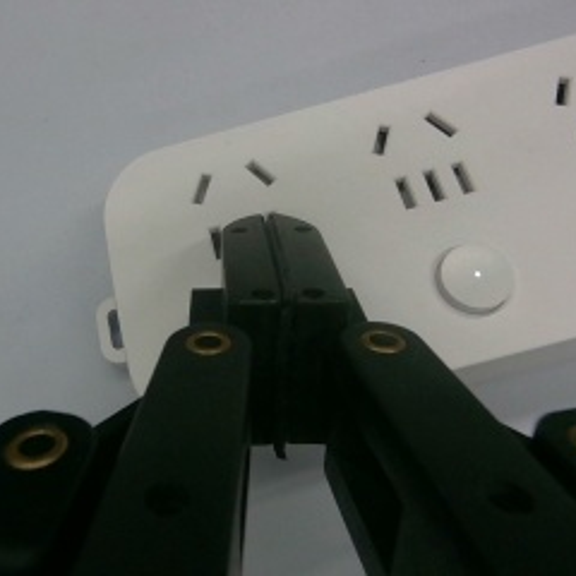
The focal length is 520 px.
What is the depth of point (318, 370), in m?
0.081
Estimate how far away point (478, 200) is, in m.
0.110
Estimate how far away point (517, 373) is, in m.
0.127
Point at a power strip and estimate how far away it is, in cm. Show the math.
Location: (514, 186)
Opposite edges: (405, 82), (486, 375)
Size in pixels = √((486 − 405)² + (375 − 82)²) = 304 px
Physical size ≈ 6.9 cm
Depth = focal length × physical size ÷ size in pixels = 520 × 6.9 ÷ 304 = 11.8 cm
